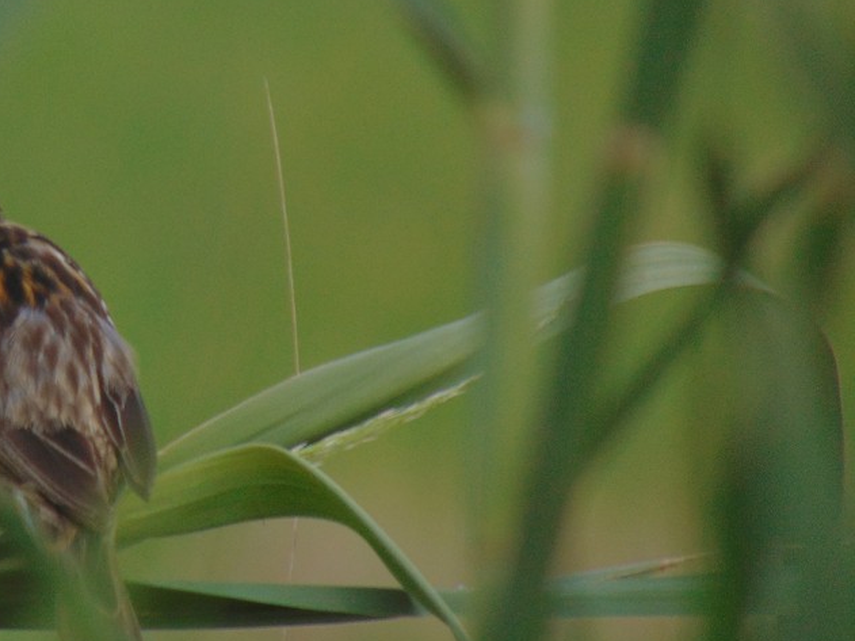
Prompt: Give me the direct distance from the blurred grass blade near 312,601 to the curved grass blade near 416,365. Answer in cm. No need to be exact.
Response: 8

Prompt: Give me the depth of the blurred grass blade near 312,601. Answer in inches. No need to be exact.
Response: 23

